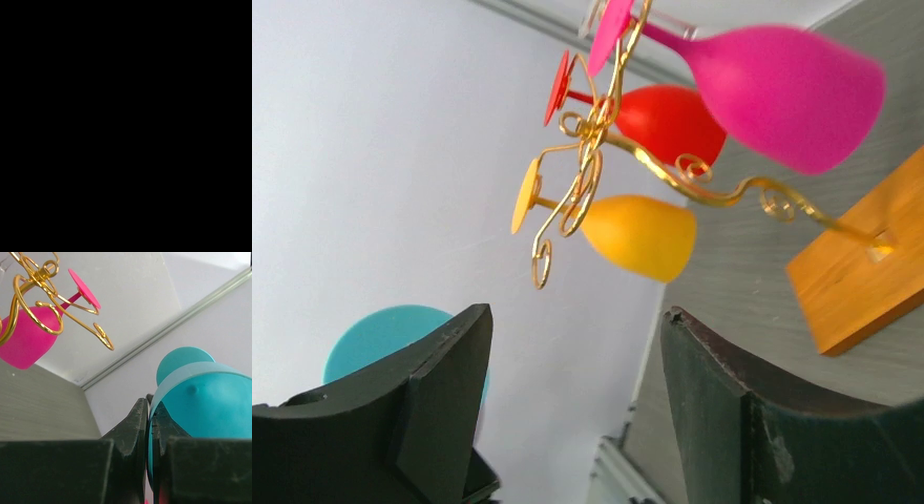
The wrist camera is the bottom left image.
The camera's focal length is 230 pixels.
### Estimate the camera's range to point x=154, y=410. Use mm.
Point x=154, y=410 appears at a camera distance of 121mm.

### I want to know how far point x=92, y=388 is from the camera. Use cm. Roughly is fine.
From the viewpoint of this photo, point x=92, y=388 is 109cm away.

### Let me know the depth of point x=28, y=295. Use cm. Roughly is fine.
The depth of point x=28, y=295 is 68cm.

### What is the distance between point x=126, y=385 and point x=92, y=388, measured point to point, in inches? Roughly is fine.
Point x=126, y=385 and point x=92, y=388 are 7in apart.

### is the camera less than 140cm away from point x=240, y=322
Yes.

